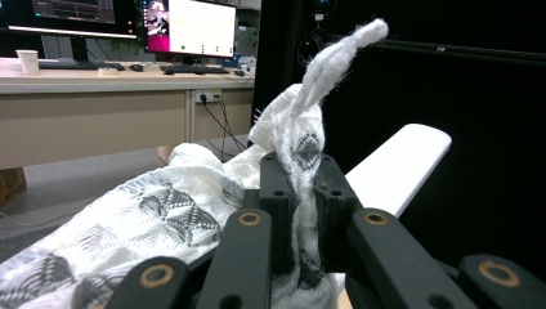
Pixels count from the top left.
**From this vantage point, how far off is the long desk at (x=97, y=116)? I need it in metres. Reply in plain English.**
The long desk at (x=97, y=116) appears at a camera distance of 1.418 metres.

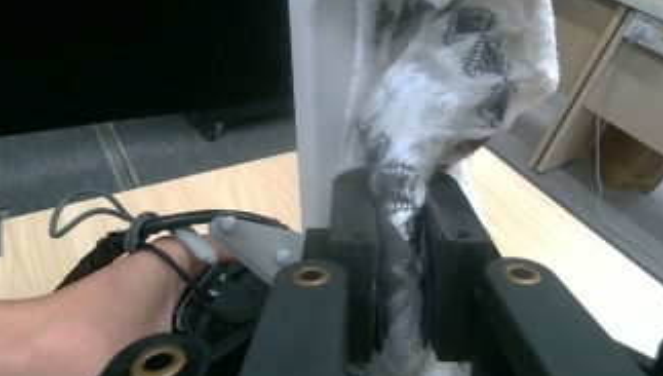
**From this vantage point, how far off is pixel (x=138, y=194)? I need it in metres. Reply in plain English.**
Pixel (x=138, y=194) appears at a camera distance of 0.421 metres.

